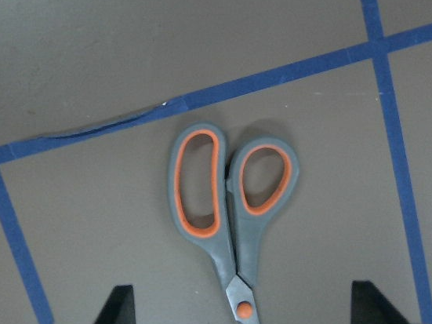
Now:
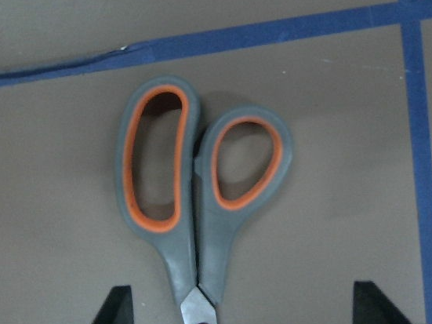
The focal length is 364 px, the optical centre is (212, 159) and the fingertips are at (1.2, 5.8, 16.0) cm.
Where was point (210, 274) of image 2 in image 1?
[246, 264]
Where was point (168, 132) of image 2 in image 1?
[204, 161]
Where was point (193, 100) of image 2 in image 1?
[221, 137]
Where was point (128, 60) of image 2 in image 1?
[169, 112]
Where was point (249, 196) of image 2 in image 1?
[270, 203]
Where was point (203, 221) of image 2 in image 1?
[237, 226]
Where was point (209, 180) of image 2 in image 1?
[239, 195]
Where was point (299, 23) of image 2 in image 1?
[295, 68]
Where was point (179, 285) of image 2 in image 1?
[224, 275]
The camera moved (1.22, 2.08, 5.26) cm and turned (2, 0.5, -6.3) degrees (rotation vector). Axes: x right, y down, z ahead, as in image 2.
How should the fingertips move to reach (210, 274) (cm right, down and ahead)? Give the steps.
Same point in image 1: (246, 264)
Lens distortion: small
With the camera's turn undone = (246, 264) rotated by (-2, -0.5, 6.3) degrees = (231, 281)
Disparity in x = 231 - 210 = 21 px
Pixels from centre = 231 - 212 = 19 px
Depth = (focal length * move right - pixels from centre * move ahead) / disparity = (364 * 1.22 - 19 * 5.26) / 21 = (444.08 - 99.94) / 21 = 344.14 / 21 = 16.4 cm
Right of the camera = (x - centre x) * depth / focal length = (210 - 212) * 16.4 / 364 = -0.1 cm
Down from the camera = (y - centre y) * depth / focal length = (274 - 159) * 16.4 / 364 = 5.2 cm
Offset = (right, down, depth) - fingertips = (-0.1, 5.2, 16.4) - (1.2, 5.8, 16.0) = (-1.3, -0.6, 0.4) cm
Is that point where the fingertips would close? yes
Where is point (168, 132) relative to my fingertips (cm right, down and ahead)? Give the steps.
Same point in image 1: (204, 161)
Lens distortion: small
With the camera's turn undone = (204, 161) rotated by (-2, -0.5, 6.3) degrees = (200, 173)
Disparity in y = 173 - 132 = 41 px
Pixels from centre = 173 - 159 = 14 px
Depth = (focal length * move down - pixels from centre * move ahead) / disparity = (364 * 2.08 - 14 * 5.26) / 41 = (757.12 - 73.64) / 41 = 683.48 / 41 = 16.7 cm
Right of the camera = (x - centre x) * depth / focal length = (168 - 212) * 16.7 / 364 = -2.0 cm
Down from the camera = (y - centre y) * depth / focal length = (132 - 159) * 16.7 / 364 = -1.2 cm
Offset = (right, down, depth) - fingertips = (-2.0, -1.2, 16.7) - (1.2, 5.8, 16.0) = (-3.2, -7.0, 0.7) cm
Is that point where the fingertips would close? no
